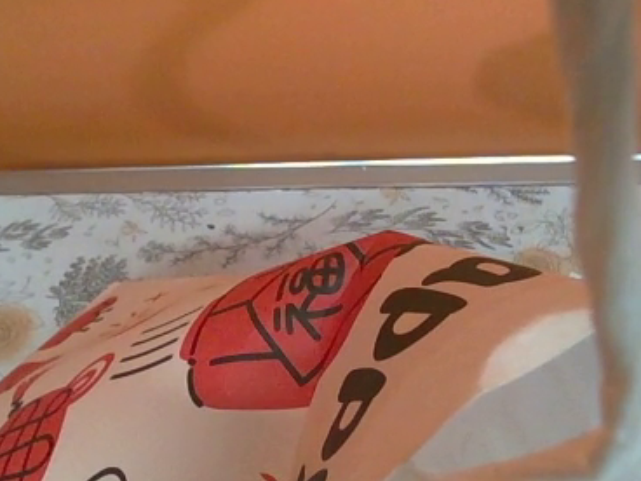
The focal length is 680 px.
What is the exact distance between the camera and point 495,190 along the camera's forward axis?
0.445 meters

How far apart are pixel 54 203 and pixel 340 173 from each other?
0.193 m

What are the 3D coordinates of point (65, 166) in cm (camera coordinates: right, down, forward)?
(-18.9, -5.5, 49.6)

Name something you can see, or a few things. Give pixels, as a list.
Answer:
- cord (605, 129)

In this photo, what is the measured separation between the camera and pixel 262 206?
44.2cm

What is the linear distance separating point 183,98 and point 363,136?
12.4cm

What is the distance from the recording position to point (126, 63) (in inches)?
17.06

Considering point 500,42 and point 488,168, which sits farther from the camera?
point 488,168

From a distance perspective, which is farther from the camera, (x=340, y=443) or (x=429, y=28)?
(x=429, y=28)

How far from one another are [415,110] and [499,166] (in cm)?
6.7

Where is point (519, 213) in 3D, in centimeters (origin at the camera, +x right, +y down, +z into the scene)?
(12.4, -1.6, 43.2)

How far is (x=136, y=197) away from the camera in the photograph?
45.0 centimetres

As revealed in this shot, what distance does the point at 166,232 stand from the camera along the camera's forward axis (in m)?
0.430

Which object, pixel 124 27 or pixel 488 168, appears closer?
pixel 124 27

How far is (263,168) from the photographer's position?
18.67 inches

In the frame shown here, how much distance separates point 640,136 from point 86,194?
37.5 centimetres

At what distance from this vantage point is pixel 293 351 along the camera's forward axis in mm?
145

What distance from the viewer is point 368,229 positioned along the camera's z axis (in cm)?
42.6
